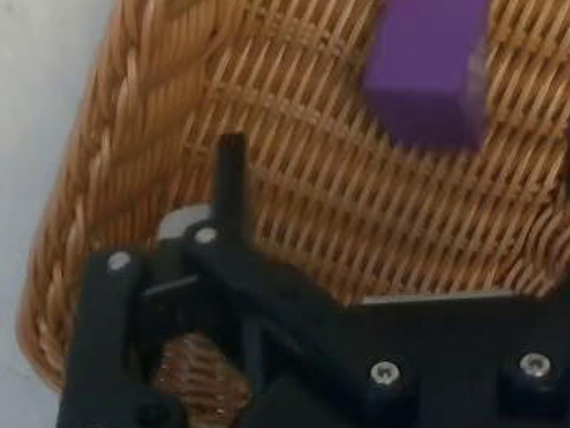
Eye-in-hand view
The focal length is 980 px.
The spot at pixel (544, 200) sits 0.36 meters from the camera.
From the lens, the spot at pixel (59, 307) is about 0.32 meters away.
Straight-line distance, the spot at pixel (54, 303) to the spot at pixel (271, 143): 0.09 meters.
Between the spot at pixel (76, 167) and the spot at pixel (271, 143), the one that comes first in depth is the spot at pixel (76, 167).
The spot at pixel (54, 303) appears at a camera distance of 0.31 meters.
A string stretched from the spot at pixel (206, 70) to the spot at pixel (544, 200) would measure 0.13 meters.
